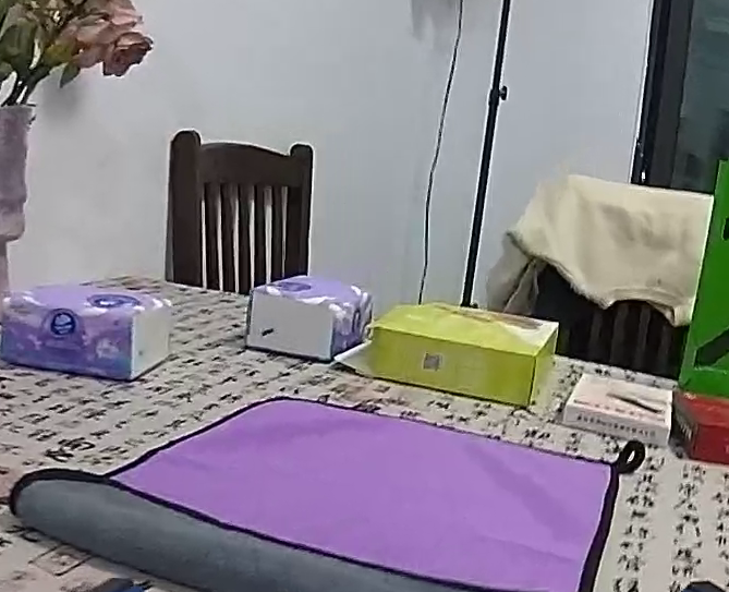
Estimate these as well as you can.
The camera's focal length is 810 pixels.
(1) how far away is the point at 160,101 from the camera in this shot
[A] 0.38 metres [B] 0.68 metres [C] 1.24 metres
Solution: [C] 1.24 metres
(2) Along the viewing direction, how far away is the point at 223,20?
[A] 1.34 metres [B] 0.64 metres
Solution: [A] 1.34 metres
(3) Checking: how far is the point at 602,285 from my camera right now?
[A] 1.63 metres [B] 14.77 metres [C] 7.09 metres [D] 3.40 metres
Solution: [A] 1.63 metres
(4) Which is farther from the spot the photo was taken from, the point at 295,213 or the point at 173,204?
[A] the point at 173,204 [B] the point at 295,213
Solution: [B] the point at 295,213
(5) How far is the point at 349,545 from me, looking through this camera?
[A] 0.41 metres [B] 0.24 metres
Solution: [A] 0.41 metres
